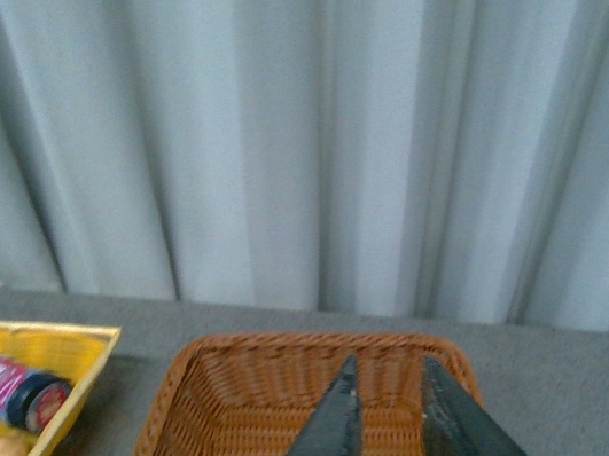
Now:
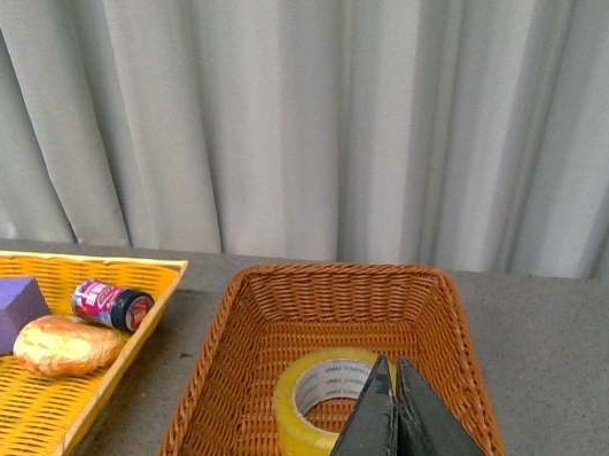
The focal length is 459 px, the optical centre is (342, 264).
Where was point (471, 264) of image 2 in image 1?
[483, 313]
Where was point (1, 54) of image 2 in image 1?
out of view
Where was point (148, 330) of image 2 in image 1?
[56, 437]
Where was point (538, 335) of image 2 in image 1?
[574, 419]
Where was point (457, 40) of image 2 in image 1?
[471, 40]
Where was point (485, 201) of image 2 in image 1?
[503, 241]
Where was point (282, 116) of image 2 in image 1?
[245, 137]
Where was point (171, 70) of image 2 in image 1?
[94, 76]
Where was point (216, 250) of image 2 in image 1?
[169, 297]
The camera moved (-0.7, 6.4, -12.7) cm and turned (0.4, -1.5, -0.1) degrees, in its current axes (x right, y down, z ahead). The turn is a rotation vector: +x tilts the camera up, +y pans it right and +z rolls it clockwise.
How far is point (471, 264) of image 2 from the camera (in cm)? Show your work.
Same point in image 1: (483, 313)
Lens distortion: small
Without the rotation = (483, 313) rotated by (-0.4, 1.5, 0.1) degrees = (496, 317)
Parallax in y = 317 - 264 = 53 px
Pixels from centre = 317 - 264 = 53 px
Depth = (focal length · move down - pixels from centre · move ahead) / parallax = (459 · 6.4 - 53 · (-12.7)) / 53 = (2937.6 - (-673.1)) / 53 = 3610.7 / 53 = 68.1 cm
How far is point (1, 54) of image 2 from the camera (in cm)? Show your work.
Same point in image 1: out of view, so can't triangulate
Depth by eye ≈ 54.7 cm
